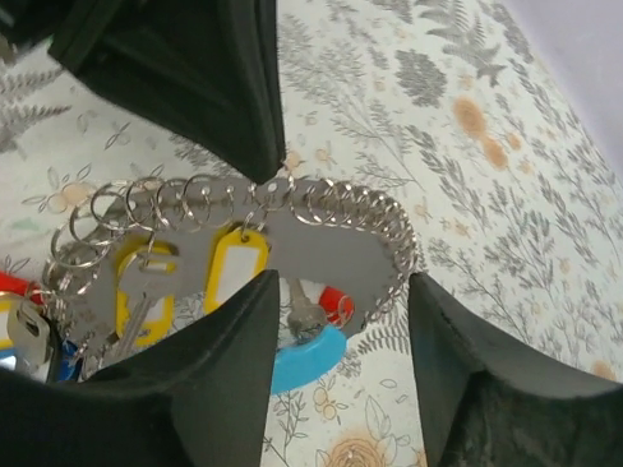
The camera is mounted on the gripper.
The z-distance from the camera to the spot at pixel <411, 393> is 12.4 inches.
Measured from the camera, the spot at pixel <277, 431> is 10.5 inches away.
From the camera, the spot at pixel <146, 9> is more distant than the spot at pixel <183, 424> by 3.5 inches.
